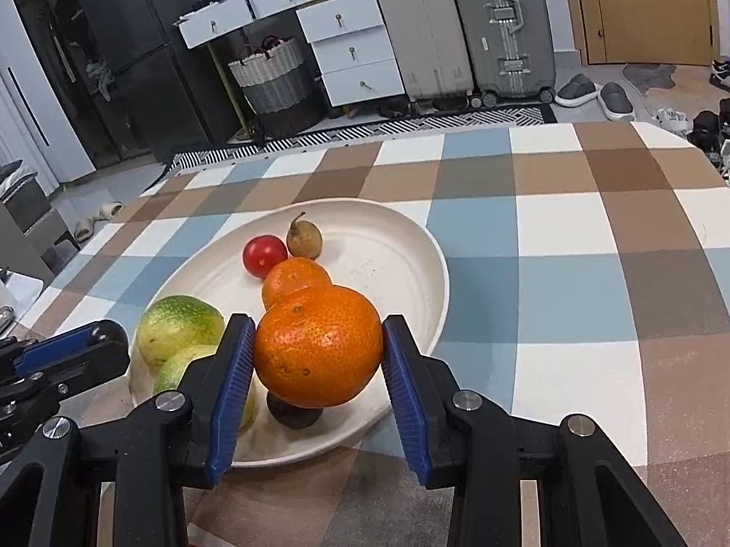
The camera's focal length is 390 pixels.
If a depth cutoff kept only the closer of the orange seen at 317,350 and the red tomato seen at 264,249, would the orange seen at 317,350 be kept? yes
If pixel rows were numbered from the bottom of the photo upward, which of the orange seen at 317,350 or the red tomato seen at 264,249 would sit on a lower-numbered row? the orange
